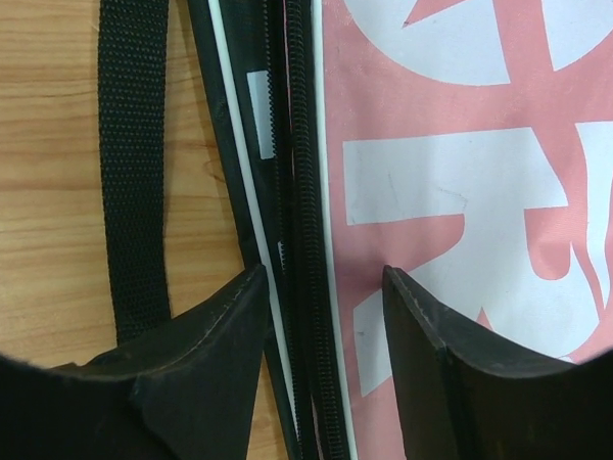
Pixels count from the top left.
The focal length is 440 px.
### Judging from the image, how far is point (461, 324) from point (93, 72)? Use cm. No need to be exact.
Around 13 cm.

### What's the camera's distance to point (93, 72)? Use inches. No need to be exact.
Around 5 in.

